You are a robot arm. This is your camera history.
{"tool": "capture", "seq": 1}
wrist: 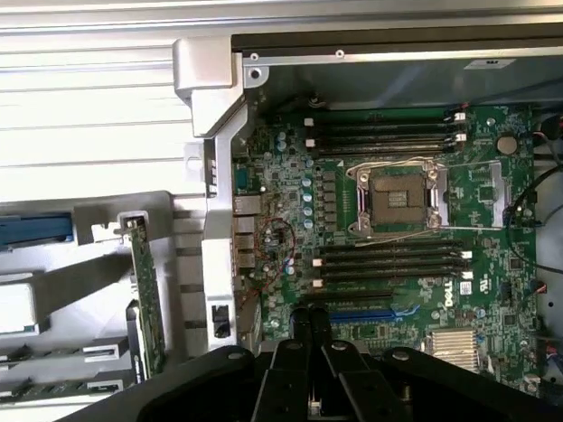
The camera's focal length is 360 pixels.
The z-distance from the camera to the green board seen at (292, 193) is 14.2 in.
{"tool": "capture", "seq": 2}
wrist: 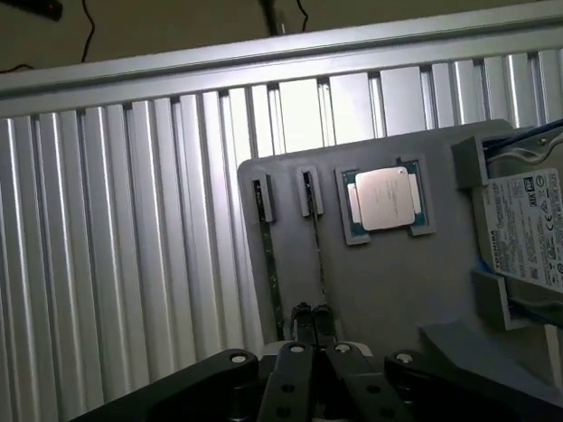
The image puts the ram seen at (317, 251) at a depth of 10.4 in.
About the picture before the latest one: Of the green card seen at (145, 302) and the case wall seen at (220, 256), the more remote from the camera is the green card.
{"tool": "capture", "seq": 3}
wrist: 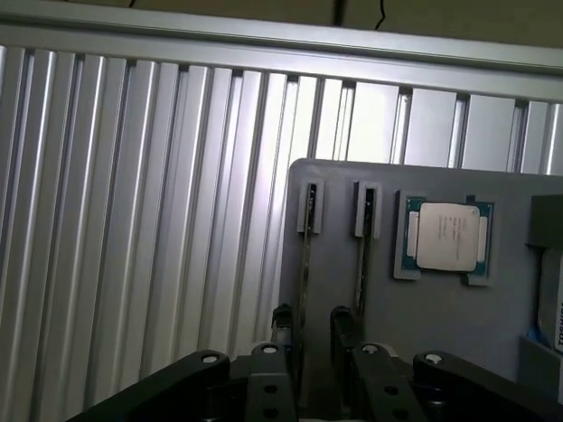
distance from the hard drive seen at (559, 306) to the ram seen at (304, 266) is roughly 5.9 in
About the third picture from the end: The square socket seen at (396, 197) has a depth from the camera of 14.1 in.
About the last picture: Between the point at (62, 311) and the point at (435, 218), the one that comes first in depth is the point at (435, 218).
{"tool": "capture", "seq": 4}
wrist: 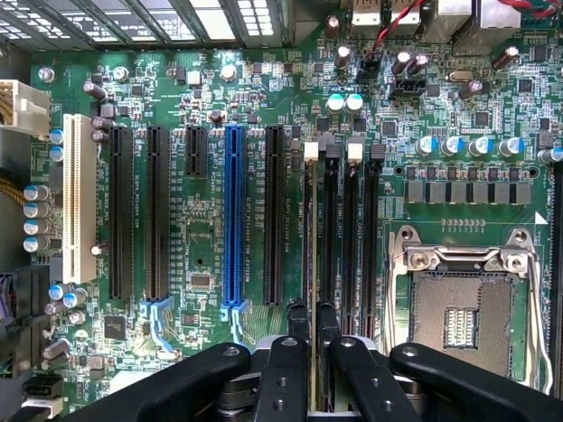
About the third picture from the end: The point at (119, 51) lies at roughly 44.7 in from the camera.
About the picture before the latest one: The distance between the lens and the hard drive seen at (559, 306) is 8.0 in.
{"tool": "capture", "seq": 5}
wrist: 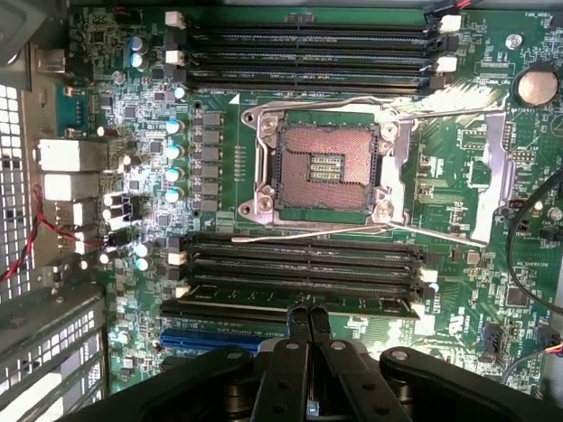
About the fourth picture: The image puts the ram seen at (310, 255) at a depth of 7.1 in.
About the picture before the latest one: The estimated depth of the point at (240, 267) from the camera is 7.2 in.
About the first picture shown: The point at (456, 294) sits 14.3 in from the camera.
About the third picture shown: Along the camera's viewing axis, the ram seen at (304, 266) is 9.1 in out.
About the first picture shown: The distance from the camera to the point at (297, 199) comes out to 14.2 in.
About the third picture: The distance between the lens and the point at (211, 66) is 10.3 in.
